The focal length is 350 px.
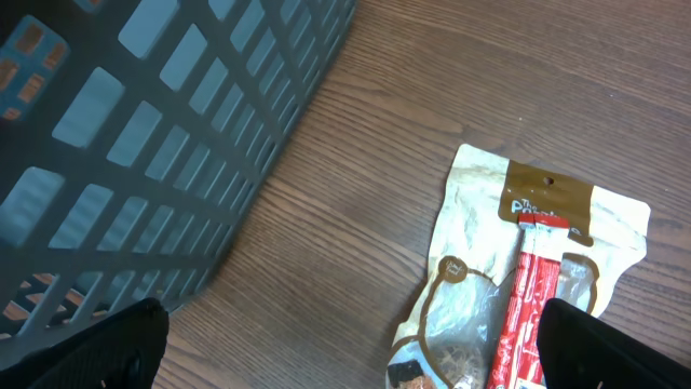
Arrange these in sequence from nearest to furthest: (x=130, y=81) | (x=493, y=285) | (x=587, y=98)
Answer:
(x=130, y=81) → (x=493, y=285) → (x=587, y=98)

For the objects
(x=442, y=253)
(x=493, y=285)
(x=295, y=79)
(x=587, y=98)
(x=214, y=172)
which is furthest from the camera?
(x=587, y=98)

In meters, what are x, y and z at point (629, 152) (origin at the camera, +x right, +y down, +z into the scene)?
(0.240, -0.037, 0.294)

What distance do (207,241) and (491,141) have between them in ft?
0.81

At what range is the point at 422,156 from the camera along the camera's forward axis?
1.025 ft

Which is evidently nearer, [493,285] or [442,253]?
[493,285]

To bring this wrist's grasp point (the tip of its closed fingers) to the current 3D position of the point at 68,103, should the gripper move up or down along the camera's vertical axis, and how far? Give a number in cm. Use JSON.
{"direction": "up", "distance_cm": 6.1}

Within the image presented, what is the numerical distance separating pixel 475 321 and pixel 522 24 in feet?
0.91

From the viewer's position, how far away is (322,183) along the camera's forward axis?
31.7 centimetres

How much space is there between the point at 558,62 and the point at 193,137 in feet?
1.06

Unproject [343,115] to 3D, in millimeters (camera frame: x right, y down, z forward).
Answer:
(-3, -76, 329)

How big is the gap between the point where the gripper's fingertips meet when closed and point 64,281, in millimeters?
113

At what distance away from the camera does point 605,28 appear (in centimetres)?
32.1

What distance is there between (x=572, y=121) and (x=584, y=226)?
97mm

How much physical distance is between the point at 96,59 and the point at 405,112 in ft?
0.84

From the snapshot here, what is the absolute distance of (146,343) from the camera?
0.09 meters

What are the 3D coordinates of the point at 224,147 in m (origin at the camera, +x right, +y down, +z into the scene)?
(-0.069, -0.027, 0.197)

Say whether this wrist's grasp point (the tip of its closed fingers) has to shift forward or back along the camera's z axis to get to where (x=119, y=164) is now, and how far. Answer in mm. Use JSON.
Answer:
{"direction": "forward", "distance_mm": 36}

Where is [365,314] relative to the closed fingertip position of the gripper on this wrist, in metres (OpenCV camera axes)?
(0.016, 0.064, 0.193)

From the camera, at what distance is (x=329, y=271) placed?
29.9 centimetres

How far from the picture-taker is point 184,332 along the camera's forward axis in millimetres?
302

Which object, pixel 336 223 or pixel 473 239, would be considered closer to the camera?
pixel 473 239

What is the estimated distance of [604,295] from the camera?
0.26 m

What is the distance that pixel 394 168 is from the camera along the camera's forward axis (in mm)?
313

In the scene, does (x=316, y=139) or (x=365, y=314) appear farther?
(x=316, y=139)

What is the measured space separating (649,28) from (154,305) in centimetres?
43.6

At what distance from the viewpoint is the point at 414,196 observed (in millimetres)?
305
